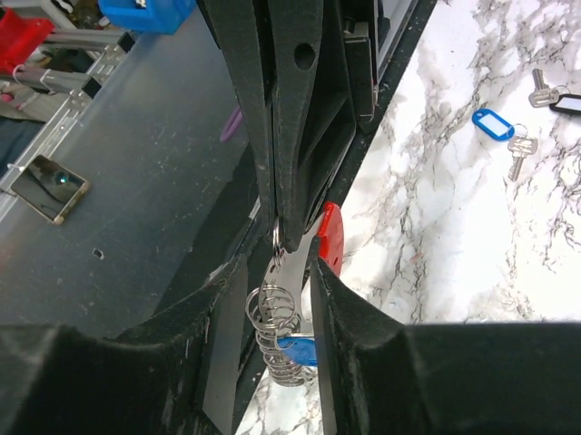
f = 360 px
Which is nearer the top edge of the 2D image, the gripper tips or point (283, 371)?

the gripper tips

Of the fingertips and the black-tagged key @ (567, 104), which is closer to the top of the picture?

the black-tagged key @ (567, 104)

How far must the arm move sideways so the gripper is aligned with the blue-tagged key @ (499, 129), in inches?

8.7 right

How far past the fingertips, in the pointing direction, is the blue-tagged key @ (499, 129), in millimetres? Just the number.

223

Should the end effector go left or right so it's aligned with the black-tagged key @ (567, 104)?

right

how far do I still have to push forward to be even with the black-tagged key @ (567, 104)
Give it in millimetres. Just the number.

227

